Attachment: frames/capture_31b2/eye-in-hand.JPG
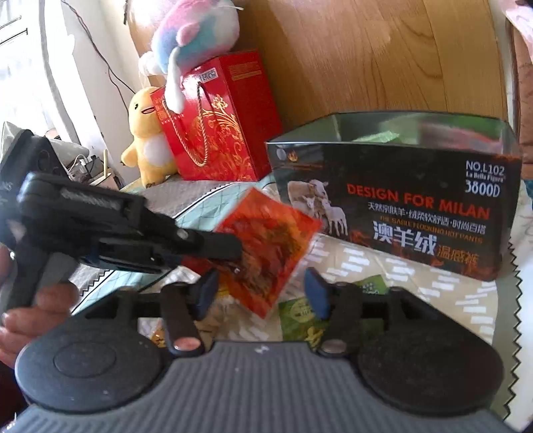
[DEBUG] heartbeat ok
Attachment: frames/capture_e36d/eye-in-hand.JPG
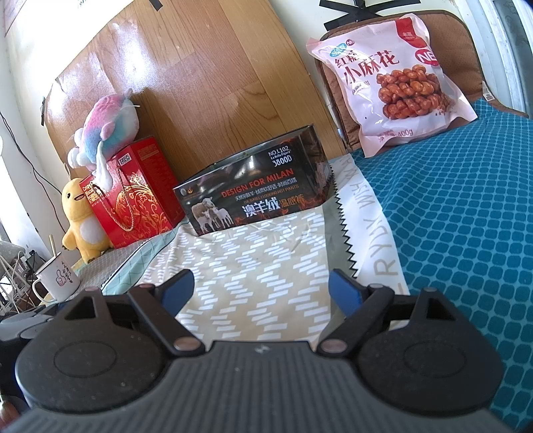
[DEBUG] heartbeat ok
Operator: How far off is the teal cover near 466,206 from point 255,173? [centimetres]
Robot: Roughly 22.7 cm in a straight line.
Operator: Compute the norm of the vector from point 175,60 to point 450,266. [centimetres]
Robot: It comes to 55.1 cm.
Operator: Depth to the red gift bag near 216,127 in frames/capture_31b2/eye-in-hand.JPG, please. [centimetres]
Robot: Maybe 35.7 cm.
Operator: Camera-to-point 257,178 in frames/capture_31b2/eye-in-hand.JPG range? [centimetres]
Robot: Somewhere near 37.3 cm.
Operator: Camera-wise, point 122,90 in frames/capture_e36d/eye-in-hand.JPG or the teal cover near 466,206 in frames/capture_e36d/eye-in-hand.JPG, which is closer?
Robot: The teal cover near 466,206 in frames/capture_e36d/eye-in-hand.JPG is in front.
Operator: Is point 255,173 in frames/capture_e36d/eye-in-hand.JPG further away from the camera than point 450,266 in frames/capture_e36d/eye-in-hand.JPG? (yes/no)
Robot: yes
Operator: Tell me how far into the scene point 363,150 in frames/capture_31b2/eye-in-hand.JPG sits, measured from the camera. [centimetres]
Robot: 14.6 cm.
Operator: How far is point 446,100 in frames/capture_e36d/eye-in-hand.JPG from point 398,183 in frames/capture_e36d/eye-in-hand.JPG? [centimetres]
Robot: About 20.5 cm.
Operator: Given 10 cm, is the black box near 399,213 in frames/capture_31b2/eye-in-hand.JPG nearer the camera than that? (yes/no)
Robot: no
